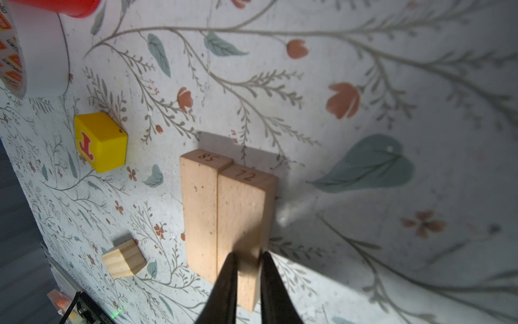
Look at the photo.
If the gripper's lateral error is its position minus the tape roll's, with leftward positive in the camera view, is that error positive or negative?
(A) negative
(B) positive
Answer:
(A)
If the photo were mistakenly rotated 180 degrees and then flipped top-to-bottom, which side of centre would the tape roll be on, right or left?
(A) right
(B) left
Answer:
(A)
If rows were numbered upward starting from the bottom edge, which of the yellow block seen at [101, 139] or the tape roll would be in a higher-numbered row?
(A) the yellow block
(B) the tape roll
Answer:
(B)
